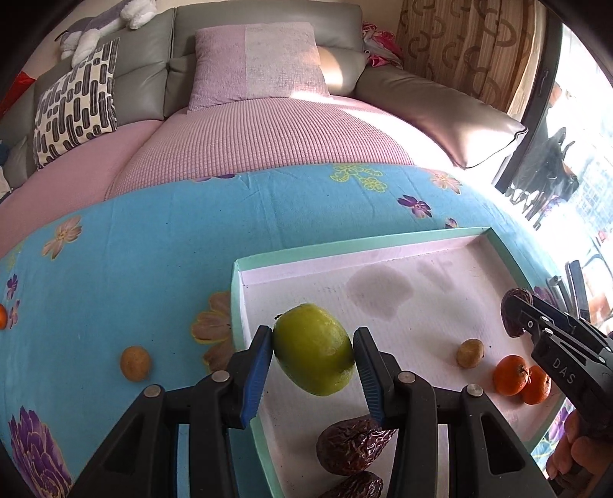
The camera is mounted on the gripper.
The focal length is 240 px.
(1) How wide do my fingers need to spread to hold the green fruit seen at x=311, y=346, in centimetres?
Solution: Somewhere near 3.7 centimetres.
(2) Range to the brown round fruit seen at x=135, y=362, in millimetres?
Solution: That's 119 millimetres.
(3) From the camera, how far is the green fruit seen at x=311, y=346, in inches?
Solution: 4.1 inches from the camera.
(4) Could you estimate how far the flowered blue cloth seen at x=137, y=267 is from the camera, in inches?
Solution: About 7.1 inches from the camera.
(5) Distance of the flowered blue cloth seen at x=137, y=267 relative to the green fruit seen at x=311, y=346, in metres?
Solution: I get 0.188 metres.
